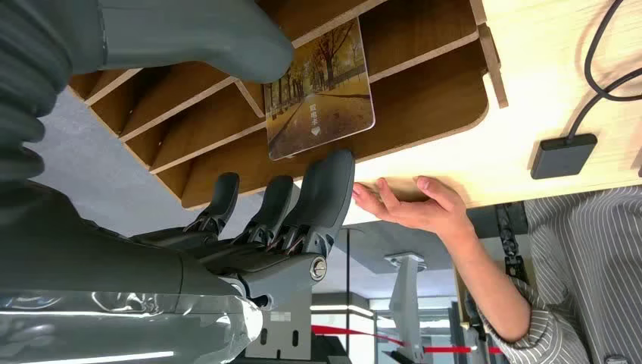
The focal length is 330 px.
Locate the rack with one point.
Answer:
(424, 114)

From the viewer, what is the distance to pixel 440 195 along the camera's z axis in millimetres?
371

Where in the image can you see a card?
[321,91]
